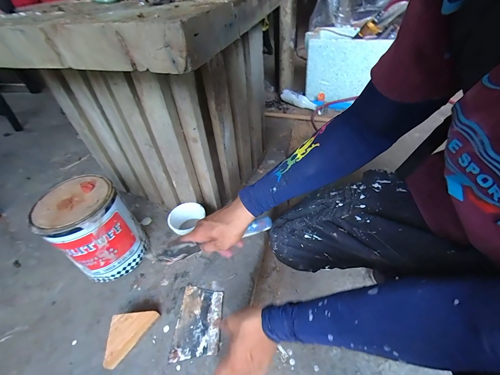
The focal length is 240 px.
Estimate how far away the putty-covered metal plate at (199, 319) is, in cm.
51.8
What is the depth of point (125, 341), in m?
0.46
